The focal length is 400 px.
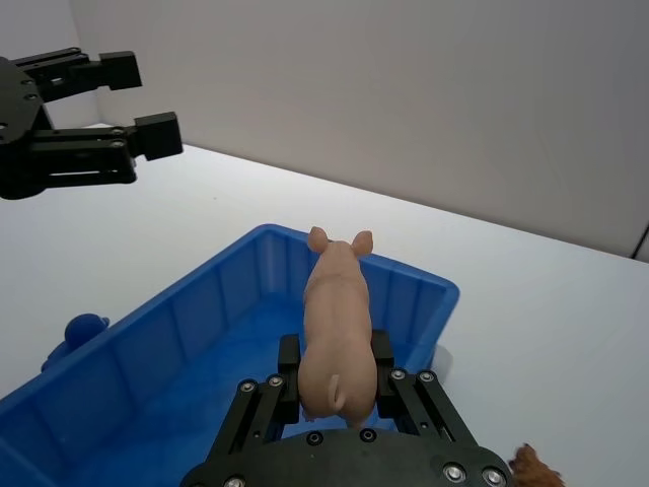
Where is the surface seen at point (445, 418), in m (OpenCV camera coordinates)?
(0.039, 0.055, 0.125)

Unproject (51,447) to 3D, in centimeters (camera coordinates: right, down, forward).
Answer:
(-15.7, 11.8, 22.8)

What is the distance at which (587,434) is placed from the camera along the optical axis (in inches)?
10.78

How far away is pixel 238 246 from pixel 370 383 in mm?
212

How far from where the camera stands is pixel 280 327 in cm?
34.8

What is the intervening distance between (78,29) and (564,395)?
924 millimetres

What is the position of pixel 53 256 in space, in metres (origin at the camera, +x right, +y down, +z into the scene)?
(-0.300, 0.014, 0.439)

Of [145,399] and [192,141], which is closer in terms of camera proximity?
[145,399]

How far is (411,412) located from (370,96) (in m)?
0.47

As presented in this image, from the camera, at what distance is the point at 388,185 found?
573mm

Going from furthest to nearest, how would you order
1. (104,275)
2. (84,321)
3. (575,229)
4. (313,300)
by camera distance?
1. (575,229)
2. (104,275)
3. (84,321)
4. (313,300)

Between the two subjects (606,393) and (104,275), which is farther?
(104,275)

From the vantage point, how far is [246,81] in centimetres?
60.9

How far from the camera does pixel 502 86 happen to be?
0.44 metres

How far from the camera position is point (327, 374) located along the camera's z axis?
0.14 meters

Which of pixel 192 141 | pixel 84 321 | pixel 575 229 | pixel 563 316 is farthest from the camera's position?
pixel 192 141

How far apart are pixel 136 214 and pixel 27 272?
0.14 meters

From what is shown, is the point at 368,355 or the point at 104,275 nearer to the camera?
the point at 368,355

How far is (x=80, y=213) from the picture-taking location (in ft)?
1.68

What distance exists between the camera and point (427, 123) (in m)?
0.51

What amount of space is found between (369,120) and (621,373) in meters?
0.39

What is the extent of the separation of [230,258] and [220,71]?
1.382 ft

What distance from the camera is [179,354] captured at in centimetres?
29.7
